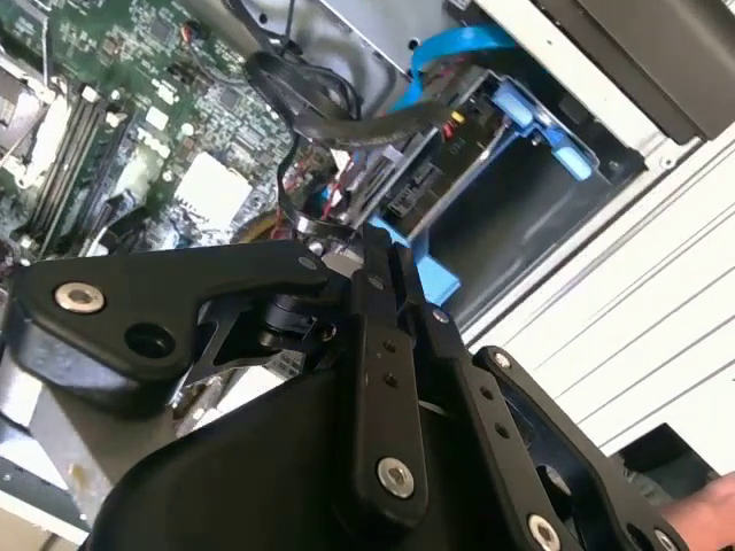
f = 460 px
(1) State how much farther from the camera the spot at [501, 380] is than the spot at [361, 484]. (in m) Tell me briefly.
Solution: About 0.049 m.
(2) how far between the spot at [487, 483] and the disk at pixel [458, 160]
(in m) Tell me briefly.
Solution: Roughly 0.141 m in a straight line.
(3) Give the depth of the disk at pixel [458, 160] relative to the camera. (in m) Tell me briefly.
Solution: Approximately 0.187 m.
